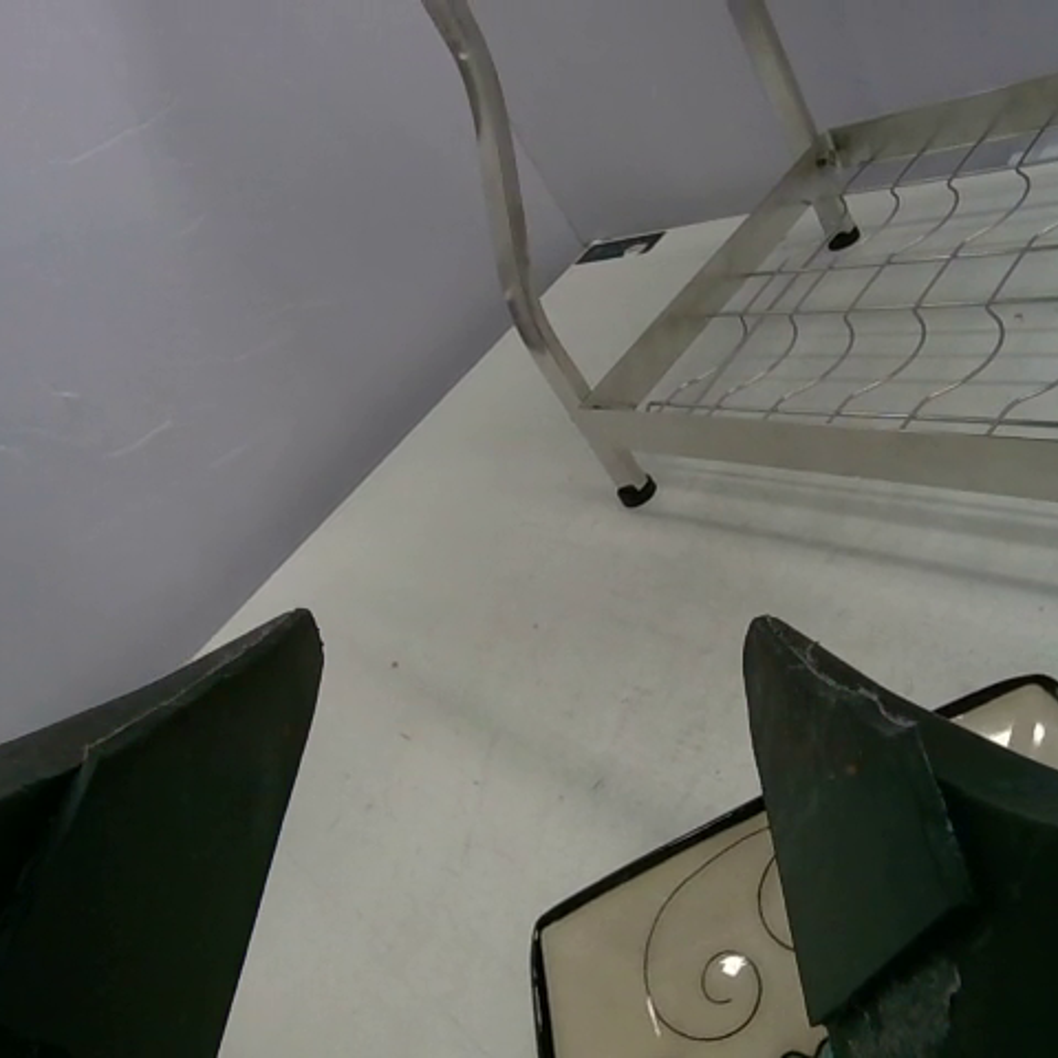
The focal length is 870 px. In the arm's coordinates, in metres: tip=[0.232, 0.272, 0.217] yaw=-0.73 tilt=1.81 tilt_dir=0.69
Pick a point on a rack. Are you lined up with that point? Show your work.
Rack: pixel (997, 292)
Where the gripper would land, going straight down: below the picture
Offset right in the picture ≈ 0.183 m
Offset up in the picture ≈ 0.357 m
Picture right, in the arm's axes = (cos(yaw), sin(yaw)) = (cos(-0.73), sin(-0.73)) = (0.745, -0.667)
Picture up, in the arm's axes = (-sin(yaw), cos(yaw)) = (0.667, 0.745)
Move = offset right × picture right + offset up × picture up = 0.183 × (0.745, -0.667) + 0.357 × (0.667, 0.745) = (0.374, 0.144) m
New position = tip + move = (0.232, 0.272) + (0.374, 0.144) = (0.606, 0.416) m
Length of the move = √(0.374² + 0.144²) = 0.401 m
Lined up (within 0.02 m)? 0.401 ≥ 0.02, so no
